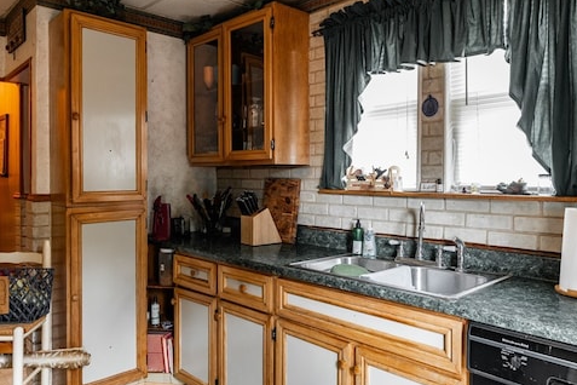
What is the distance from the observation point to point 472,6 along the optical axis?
2193 mm

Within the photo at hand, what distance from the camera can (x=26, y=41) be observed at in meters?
3.10

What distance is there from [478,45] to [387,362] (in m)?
1.49

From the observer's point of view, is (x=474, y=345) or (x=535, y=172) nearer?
(x=474, y=345)

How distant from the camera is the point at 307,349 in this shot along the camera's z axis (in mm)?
2196

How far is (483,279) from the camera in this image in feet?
6.84

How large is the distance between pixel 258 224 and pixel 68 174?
1.14 meters

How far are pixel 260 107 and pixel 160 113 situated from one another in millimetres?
974

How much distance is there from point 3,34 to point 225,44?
1726 millimetres

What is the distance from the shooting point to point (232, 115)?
3.18 meters

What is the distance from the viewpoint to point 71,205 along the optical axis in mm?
2774

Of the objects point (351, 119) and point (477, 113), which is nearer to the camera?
point (477, 113)

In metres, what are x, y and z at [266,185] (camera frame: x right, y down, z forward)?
(-0.15, -0.05, 3.33)

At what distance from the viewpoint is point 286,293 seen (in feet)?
7.56

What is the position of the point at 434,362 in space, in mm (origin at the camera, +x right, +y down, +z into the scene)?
(537, 623, 1725)

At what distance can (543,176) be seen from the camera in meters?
2.05

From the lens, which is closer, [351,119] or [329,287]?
[329,287]

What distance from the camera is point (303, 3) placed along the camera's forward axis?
120 inches

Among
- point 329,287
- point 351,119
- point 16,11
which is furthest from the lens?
point 16,11

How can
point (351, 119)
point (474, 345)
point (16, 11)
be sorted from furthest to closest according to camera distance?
1. point (16, 11)
2. point (351, 119)
3. point (474, 345)

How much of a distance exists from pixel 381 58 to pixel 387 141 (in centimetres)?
46

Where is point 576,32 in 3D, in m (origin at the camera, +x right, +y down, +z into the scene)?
(1.16, -0.65, 1.86)

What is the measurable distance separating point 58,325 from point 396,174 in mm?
2250
